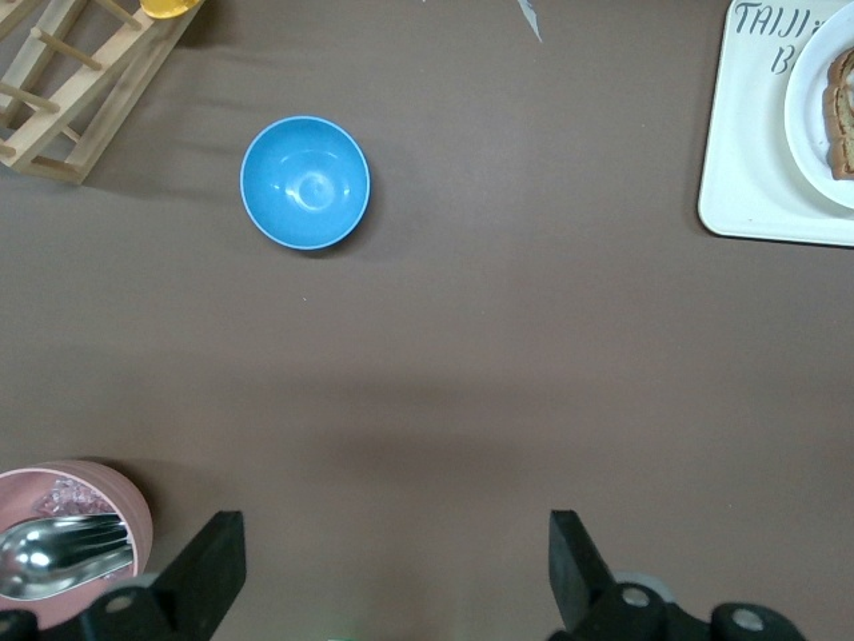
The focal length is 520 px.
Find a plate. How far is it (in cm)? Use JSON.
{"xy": [807, 80], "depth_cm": 56.3}
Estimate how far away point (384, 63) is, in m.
0.565
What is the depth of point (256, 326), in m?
0.605
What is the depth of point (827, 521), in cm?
62.4
